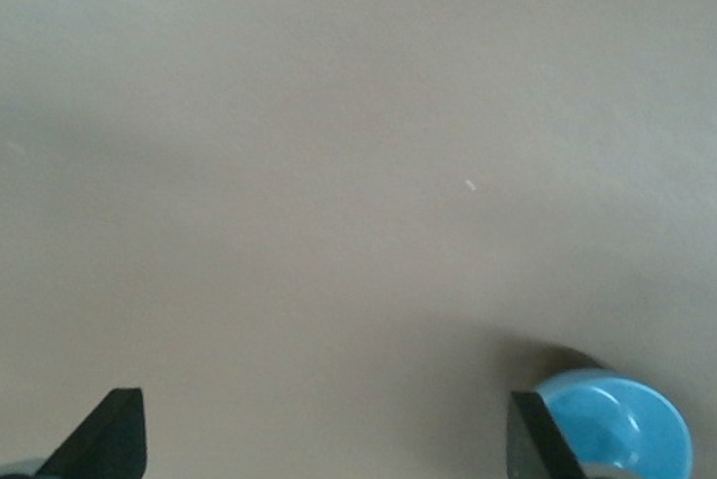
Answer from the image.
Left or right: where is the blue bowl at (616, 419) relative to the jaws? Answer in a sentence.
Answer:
For alignment with the blue bowl, the direction of travel is right.
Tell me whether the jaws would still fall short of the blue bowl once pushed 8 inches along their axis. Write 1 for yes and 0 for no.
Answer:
1
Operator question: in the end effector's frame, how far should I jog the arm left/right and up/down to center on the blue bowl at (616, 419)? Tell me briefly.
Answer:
Move 7.9 inches to the right and 5.3 inches down.
